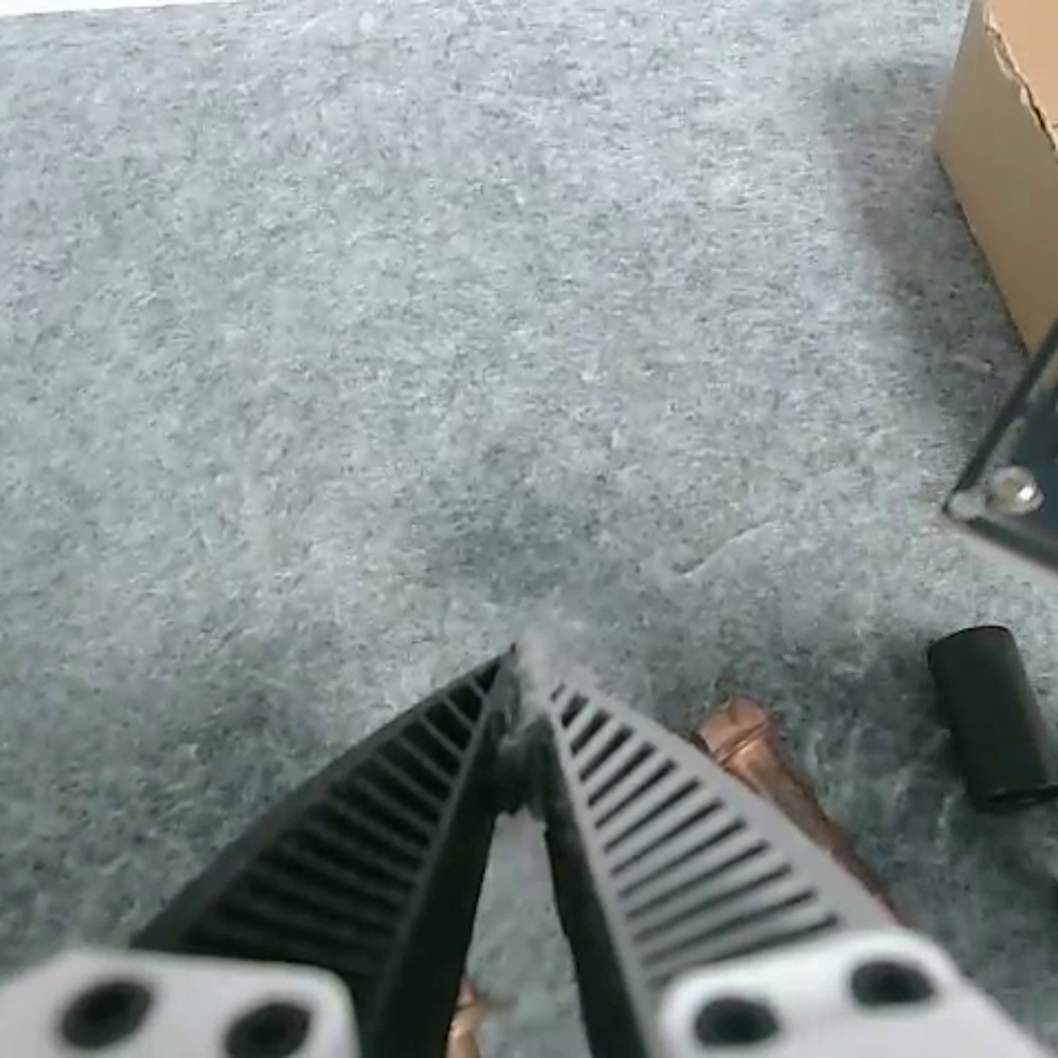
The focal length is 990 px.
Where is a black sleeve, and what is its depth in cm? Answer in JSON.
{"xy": [995, 713], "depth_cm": 19.9}
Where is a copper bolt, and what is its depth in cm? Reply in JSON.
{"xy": [776, 768], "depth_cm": 19.6}
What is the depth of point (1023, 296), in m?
0.248
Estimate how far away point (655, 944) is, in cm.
8.1
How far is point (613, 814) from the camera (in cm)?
9.8
